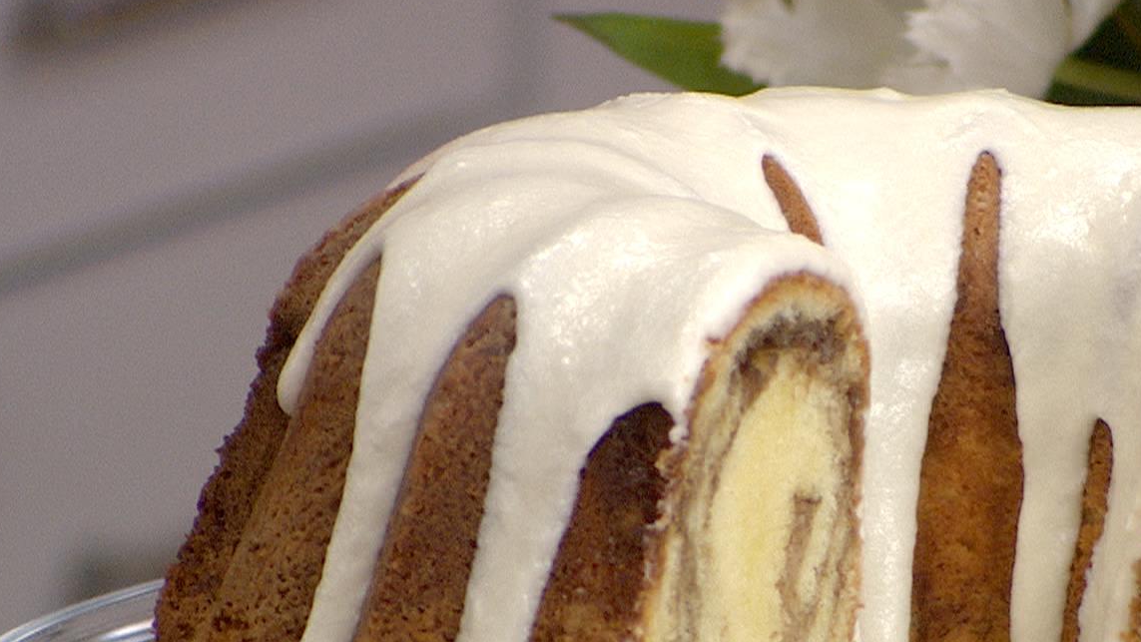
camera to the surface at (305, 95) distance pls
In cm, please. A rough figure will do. Approximately 81 cm
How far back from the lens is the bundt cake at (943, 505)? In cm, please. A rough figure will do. Approximately 56 cm
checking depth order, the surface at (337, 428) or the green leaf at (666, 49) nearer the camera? The surface at (337, 428)
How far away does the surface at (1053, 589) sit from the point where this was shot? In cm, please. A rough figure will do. Approximately 56 cm
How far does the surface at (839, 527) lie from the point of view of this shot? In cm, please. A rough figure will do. Approximately 53 cm
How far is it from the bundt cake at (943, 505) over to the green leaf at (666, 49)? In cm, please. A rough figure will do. Approximately 13 cm
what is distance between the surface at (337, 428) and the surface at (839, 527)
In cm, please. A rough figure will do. Approximately 8 cm
